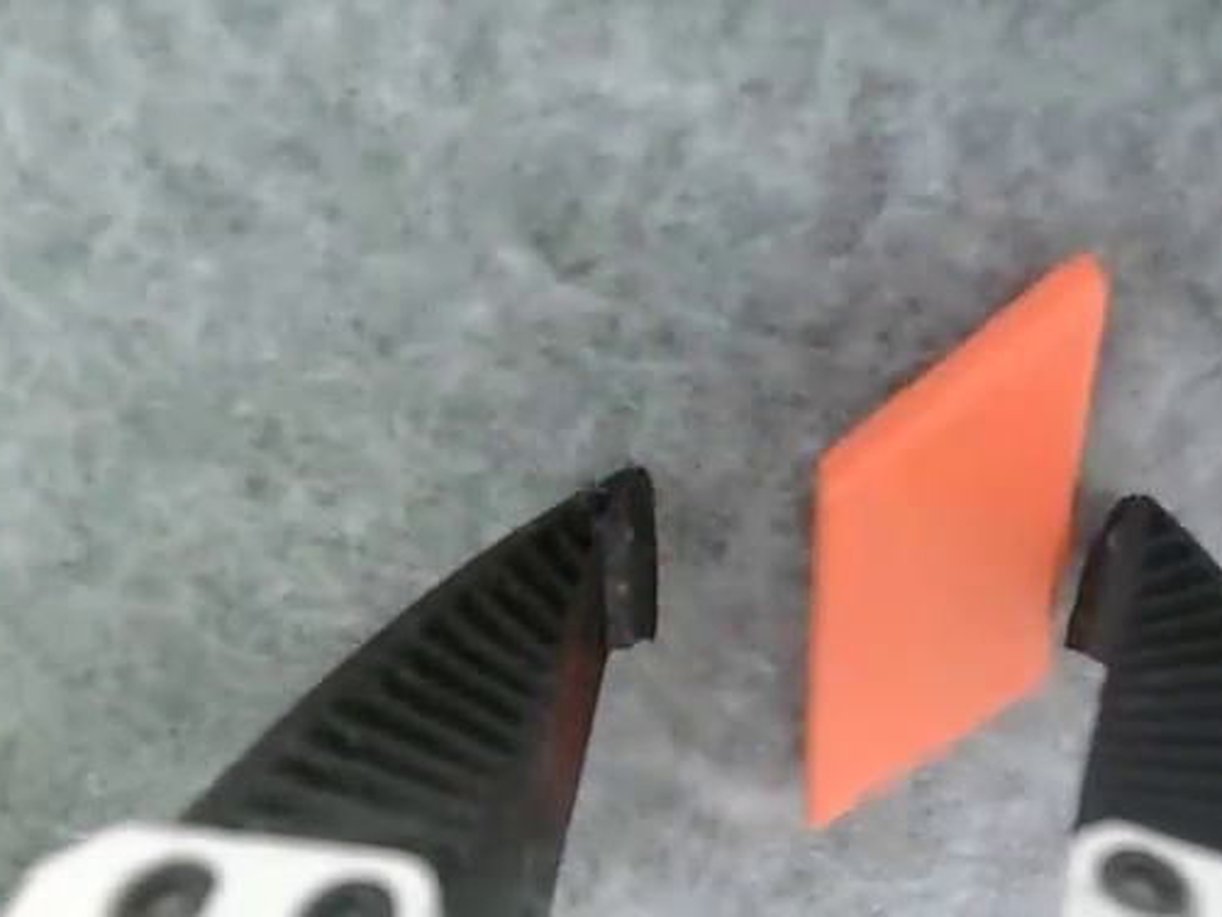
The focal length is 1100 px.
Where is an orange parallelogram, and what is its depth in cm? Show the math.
Pixel: (947, 496)
Opposite edges: (816, 520), (1065, 559)
Apparent size = sqrt((1065 - 816)^2 + (559 - 520)^2) = 252 px
Actual size ≈ 2.7 cm
Distance = focal length * actual size / apparent size = 1100 * 2.7 / 252 = 11.8 cm
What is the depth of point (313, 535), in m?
0.115
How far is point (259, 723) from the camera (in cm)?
12.4
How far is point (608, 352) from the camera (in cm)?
10.9
